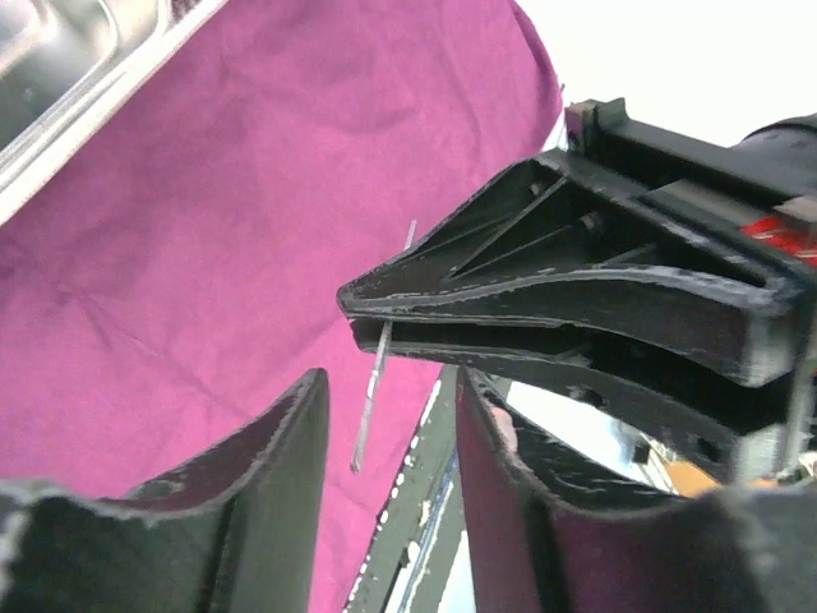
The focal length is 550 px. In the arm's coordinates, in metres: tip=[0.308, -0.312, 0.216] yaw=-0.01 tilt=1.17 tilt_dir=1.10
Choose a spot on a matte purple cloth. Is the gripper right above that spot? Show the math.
Matte purple cloth: at (74, 344)
Where the gripper would land: (116, 368)
Gap right in the picture ≈ -0.021 m
Gap up in the picture ≈ 0.012 m
Picture right, in the arm's axes = (cos(yaw), sin(yaw)) = (cos(-0.01), sin(-0.01)) = (1.000, -0.010)
Picture up, in the arm's axes = (-sin(yaw), cos(yaw)) = (0.010, 1.000)
Move = gap right * picture right + gap up * picture up = -0.021 * (1.000, -0.010) + 0.012 * (0.010, 1.000) = (-0.021, 0.012) m
Goal = tip + move = (0.308, -0.312) + (-0.021, 0.012) = (0.287, -0.300) m
Distance to move = sqrt((-0.021)^2 + 0.012^2) = 0.024 m
Lined up (within 0.02 m)? 0.024 >= 0.02, so no
